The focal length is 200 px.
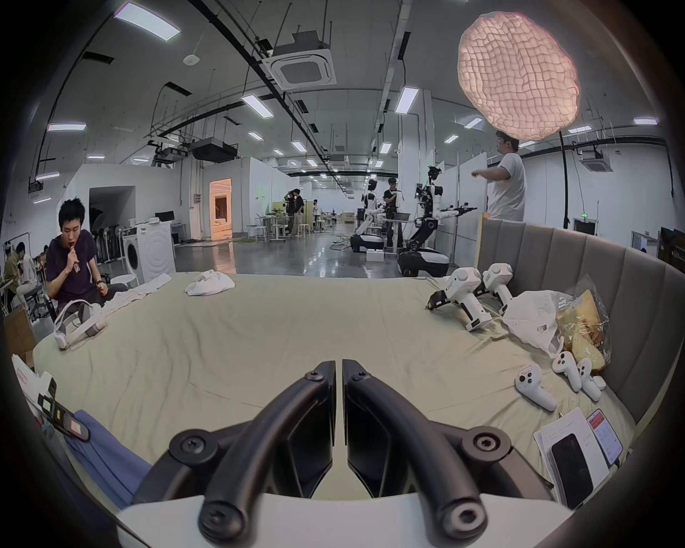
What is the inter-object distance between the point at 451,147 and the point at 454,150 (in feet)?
0.457

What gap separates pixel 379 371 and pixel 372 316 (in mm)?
251

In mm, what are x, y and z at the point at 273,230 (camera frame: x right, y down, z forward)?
(-2144, -1363, 5976)

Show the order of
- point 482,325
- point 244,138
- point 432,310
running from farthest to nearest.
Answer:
point 244,138 > point 432,310 > point 482,325

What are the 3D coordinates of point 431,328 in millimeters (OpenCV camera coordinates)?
(273, 165, 571)

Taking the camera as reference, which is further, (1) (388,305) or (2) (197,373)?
(1) (388,305)

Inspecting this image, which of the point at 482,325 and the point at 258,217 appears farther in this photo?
the point at 258,217

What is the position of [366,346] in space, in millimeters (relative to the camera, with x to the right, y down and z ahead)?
(61, 184, 492)

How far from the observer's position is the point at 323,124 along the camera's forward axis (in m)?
6.015

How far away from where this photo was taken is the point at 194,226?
5939 millimetres

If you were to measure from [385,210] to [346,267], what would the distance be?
1609 millimetres

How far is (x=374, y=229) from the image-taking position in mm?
4392

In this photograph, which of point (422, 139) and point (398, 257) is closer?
point (398, 257)

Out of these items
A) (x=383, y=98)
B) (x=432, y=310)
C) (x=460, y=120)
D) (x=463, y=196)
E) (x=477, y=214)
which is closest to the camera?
(x=432, y=310)

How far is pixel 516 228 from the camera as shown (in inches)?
25.66

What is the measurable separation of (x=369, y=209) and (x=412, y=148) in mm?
3074

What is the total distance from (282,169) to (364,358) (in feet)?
26.559

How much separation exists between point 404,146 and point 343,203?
2.827m

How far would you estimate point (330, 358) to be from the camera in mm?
447

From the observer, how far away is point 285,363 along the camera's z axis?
419 mm

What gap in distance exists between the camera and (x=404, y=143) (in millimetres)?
5054

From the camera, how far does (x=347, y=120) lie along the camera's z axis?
5.729 meters

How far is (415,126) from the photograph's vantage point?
4808mm
